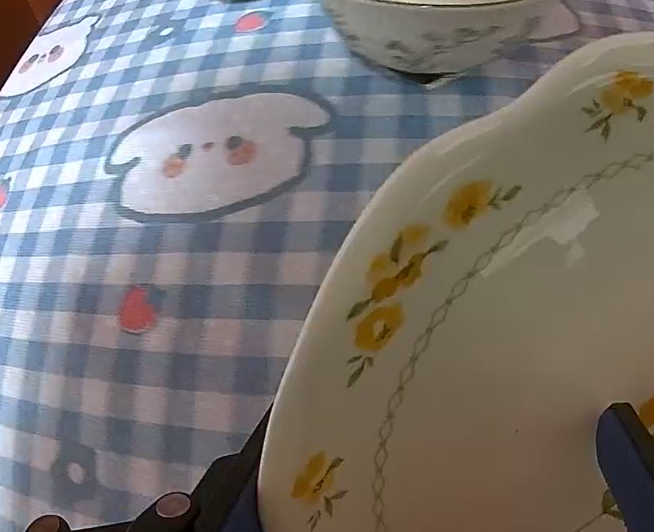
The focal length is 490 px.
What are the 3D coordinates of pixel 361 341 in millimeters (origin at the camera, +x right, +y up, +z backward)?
(6, -14, -87)

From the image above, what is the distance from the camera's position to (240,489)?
0.083 metres

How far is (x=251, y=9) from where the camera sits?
28.1 cm

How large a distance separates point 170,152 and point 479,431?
20.0 cm

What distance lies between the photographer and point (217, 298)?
7.69 inches

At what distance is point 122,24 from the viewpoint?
307 millimetres

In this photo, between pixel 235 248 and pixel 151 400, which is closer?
pixel 151 400

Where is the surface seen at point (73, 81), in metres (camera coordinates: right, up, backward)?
(-0.182, 0.123, -0.287)

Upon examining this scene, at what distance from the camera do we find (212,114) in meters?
0.242

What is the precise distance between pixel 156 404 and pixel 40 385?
69mm

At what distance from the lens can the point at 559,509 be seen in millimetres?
100

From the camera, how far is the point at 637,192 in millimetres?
87

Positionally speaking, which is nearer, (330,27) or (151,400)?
(151,400)

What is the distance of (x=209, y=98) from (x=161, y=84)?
4.2cm

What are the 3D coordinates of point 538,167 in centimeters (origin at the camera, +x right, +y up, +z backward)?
(3.7, 1.8, -8.0)

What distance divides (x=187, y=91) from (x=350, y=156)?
0.365ft

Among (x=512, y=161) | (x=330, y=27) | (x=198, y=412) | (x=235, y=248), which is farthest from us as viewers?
(x=330, y=27)

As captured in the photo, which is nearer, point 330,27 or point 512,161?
point 512,161

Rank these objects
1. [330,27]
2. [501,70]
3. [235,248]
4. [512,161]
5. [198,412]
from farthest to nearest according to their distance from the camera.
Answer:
[330,27], [501,70], [235,248], [198,412], [512,161]

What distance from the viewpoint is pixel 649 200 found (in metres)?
0.088

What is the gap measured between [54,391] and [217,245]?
10.3cm

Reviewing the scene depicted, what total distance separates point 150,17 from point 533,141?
1.053 feet

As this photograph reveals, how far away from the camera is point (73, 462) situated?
177 millimetres
